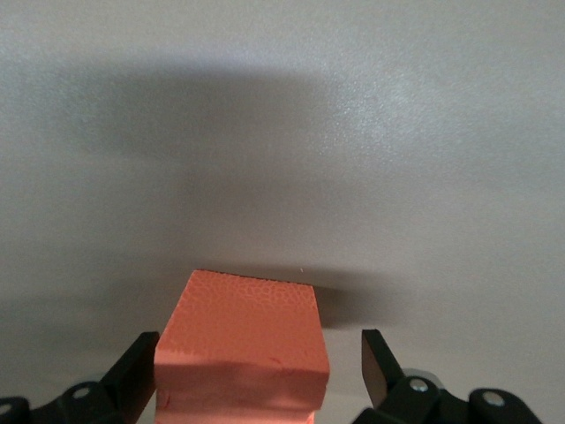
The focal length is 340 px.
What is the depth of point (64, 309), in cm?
16.7
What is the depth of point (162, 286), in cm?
16.5
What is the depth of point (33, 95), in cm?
14.0
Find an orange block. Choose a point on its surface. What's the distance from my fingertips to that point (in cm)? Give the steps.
Where the fingertips would meet: at (262, 337), depth ≈ 16.4 cm
Orange block: at (242, 357), depth ≈ 11.9 cm
Ahead = object depth - fingertip depth = 11.9 - 16.4 = -4.5 cm
Right of the fingertips ≈ -0.4 cm
Down from the fingertips ≈ -0.9 cm
Straight-line distance = √(ahead² + right² + down²) = √((-4.5)² + (-0.4)² + (-0.9)²) = 4.6 cm
